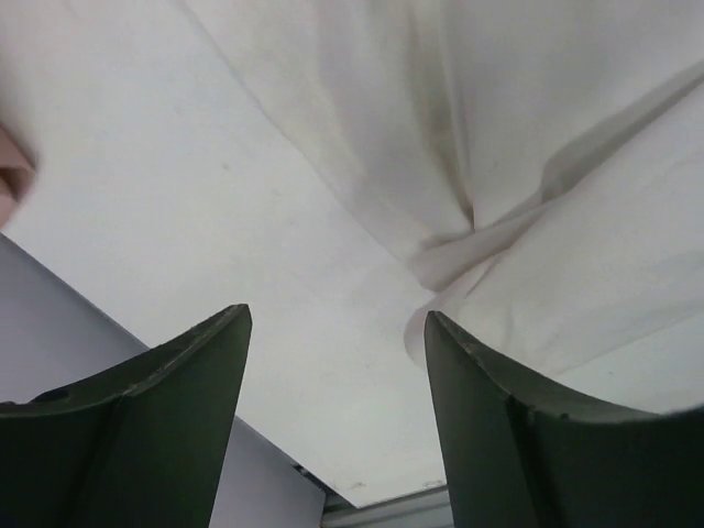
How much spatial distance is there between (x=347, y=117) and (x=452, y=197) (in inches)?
2.40

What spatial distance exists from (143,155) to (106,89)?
36mm

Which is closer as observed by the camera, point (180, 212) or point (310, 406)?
point (180, 212)

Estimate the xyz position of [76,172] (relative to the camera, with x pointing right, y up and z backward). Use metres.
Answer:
(-0.163, 0.058, -0.255)

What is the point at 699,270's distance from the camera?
191mm

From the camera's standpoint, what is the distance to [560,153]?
0.587 ft

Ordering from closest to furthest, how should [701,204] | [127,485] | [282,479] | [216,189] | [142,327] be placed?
[127,485] < [701,204] < [216,189] < [142,327] < [282,479]

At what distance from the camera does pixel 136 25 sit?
195 mm

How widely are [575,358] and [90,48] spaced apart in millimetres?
296

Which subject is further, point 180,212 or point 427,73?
point 180,212

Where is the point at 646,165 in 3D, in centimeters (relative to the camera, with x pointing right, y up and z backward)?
(12.0, 4.2, -17.3)

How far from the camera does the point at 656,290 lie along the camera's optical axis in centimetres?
20.2

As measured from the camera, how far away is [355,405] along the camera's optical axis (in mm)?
312

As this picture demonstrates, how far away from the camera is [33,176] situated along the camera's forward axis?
0.27 metres

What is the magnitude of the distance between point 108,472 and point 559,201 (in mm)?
190

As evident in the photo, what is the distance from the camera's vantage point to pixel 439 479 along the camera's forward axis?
33.8 centimetres

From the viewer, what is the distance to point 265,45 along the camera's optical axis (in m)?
0.18

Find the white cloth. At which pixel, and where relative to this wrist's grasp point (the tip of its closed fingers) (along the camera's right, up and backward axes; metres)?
[528, 220], offset (0.087, 0.039, -0.049)
